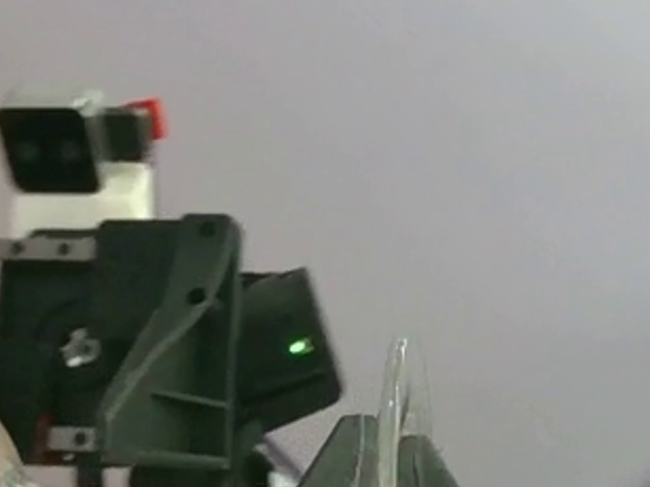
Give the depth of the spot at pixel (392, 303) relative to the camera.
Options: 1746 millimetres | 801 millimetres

801 millimetres

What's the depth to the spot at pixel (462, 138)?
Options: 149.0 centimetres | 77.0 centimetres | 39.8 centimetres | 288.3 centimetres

77.0 centimetres

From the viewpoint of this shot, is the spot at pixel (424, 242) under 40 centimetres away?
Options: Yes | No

No

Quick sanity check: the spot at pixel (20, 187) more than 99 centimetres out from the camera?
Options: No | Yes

No

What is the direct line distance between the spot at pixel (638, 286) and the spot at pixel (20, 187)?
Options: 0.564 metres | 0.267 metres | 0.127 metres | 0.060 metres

0.564 metres

